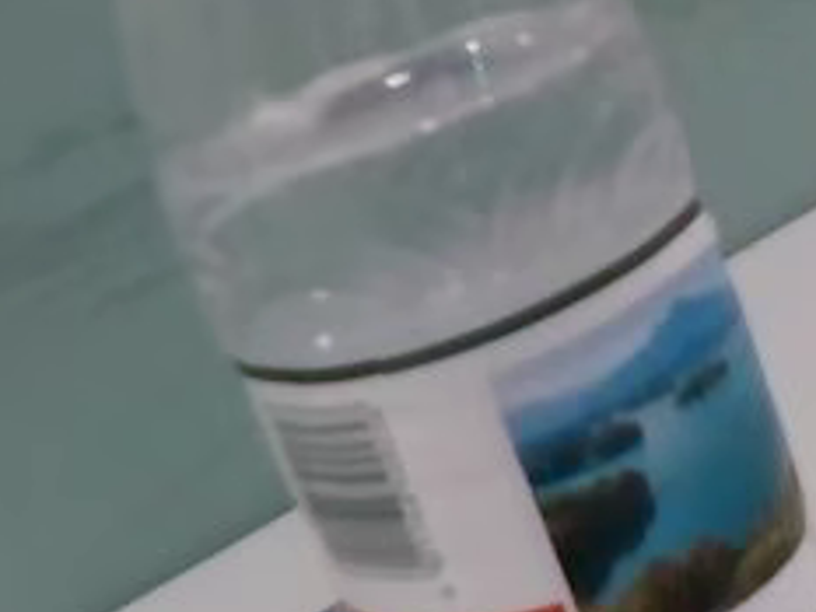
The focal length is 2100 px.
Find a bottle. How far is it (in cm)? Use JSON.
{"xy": [443, 229], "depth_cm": 24.8}
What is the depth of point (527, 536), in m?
0.257
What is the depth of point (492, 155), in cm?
24.6
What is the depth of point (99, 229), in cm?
56.0
